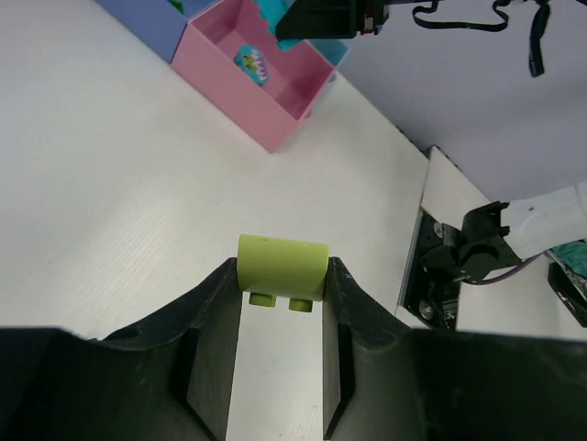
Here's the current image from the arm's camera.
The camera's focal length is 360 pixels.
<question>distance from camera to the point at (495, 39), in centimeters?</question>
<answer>57.5 centimeters.</answer>
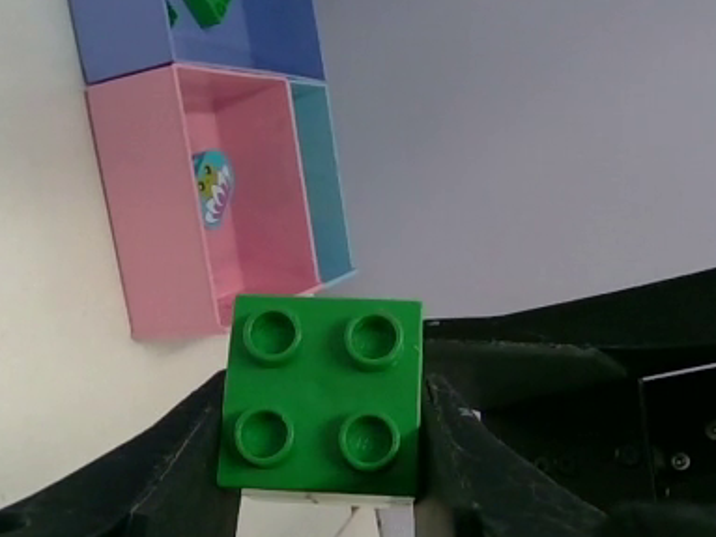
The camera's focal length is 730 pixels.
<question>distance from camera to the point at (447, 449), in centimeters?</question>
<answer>10.0 centimeters.</answer>
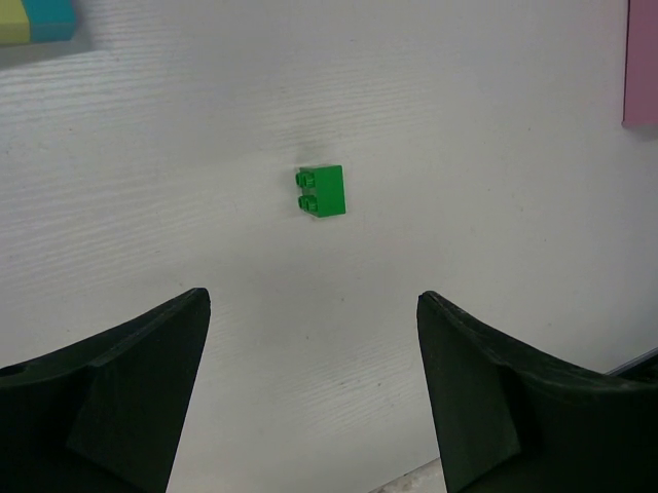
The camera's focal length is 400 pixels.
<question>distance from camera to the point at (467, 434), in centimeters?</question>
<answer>9.6 centimeters.</answer>
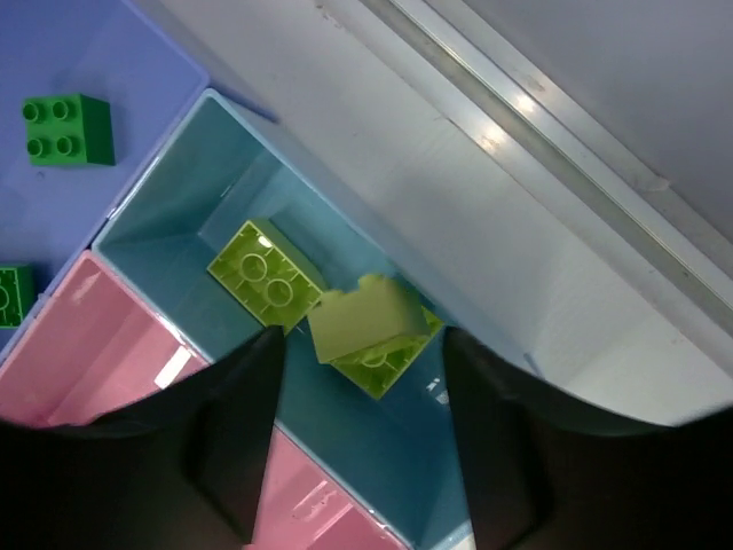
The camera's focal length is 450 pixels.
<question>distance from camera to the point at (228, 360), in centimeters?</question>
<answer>11.0 centimeters.</answer>
